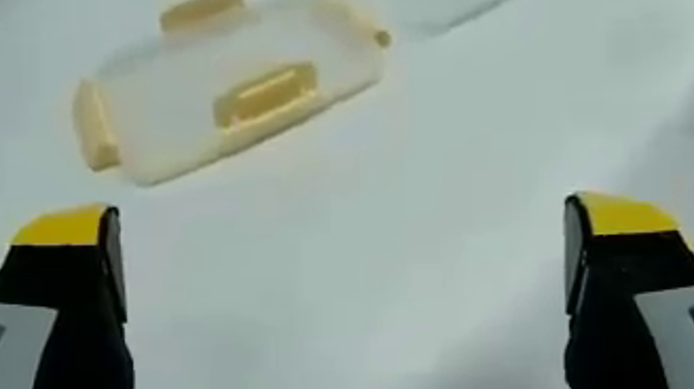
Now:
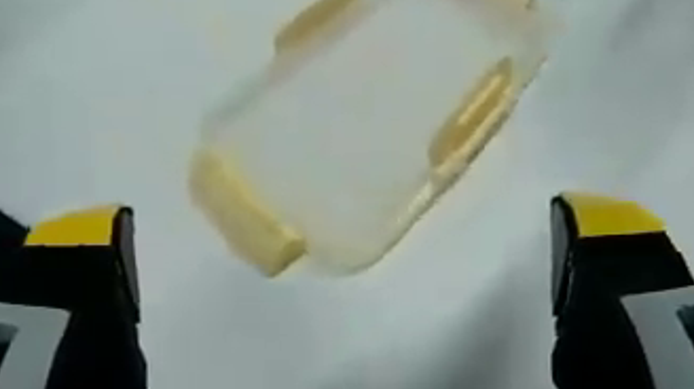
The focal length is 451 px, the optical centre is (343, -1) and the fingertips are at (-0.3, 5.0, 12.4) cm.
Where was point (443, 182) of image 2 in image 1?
[234, 145]
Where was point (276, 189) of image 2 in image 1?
[122, 118]
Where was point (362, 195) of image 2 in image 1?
[176, 138]
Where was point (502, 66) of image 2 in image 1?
[300, 67]
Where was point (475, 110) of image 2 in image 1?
[259, 93]
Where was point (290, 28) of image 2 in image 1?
[173, 13]
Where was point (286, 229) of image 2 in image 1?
[109, 137]
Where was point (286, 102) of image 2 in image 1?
[161, 66]
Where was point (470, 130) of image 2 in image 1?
[260, 109]
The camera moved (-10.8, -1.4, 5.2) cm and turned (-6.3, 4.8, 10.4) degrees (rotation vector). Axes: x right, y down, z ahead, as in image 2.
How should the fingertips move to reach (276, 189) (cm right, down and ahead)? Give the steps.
Match in image 1: (122, 118)
Lens distortion: too large to triangulate
Depth by eye ≈ 18.5 cm
Right of the camera ≈ -3.0 cm
Down from the camera ≈ 8.4 cm
From the fingertips = (right, down, depth) - fingertips = (-3.0, 8.4, 18.5) - (-0.3, 5.0, 12.4) = (-2.7, 3.4, 6.1) cm
Between the fingers? no
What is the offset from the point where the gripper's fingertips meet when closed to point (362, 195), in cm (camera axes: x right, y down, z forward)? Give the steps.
Match in image 1: (176, 138)
Lens distortion: too large to triangulate
Depth by eye ≈ 18.0 cm
Right of the camera ≈ 0.8 cm
Down from the camera ≈ 8.4 cm
From the fingertips = (right, down, depth) - fingertips = (0.8, 8.4, 18.0) - (-0.3, 5.0, 12.4) = (1.1, 3.4, 5.6) cm
Between the fingers? no
